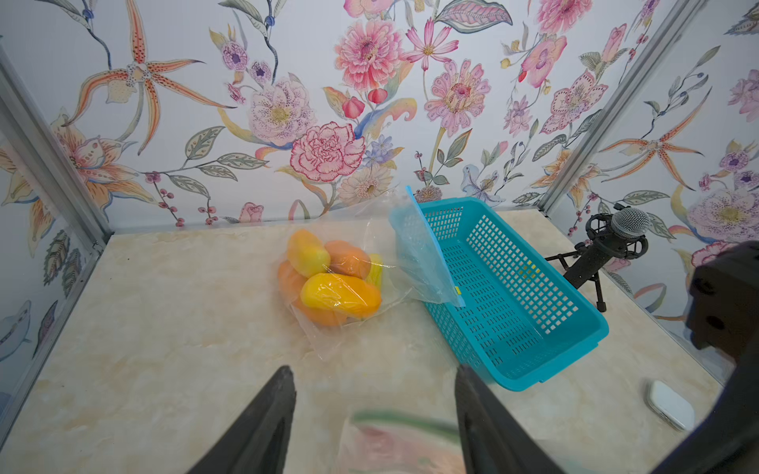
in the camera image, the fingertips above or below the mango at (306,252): Below.
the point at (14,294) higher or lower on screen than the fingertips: Higher.
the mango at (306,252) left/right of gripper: Left.
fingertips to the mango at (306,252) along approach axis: 28cm.
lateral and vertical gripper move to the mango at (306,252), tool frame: Left: 10cm, then down: 12cm.
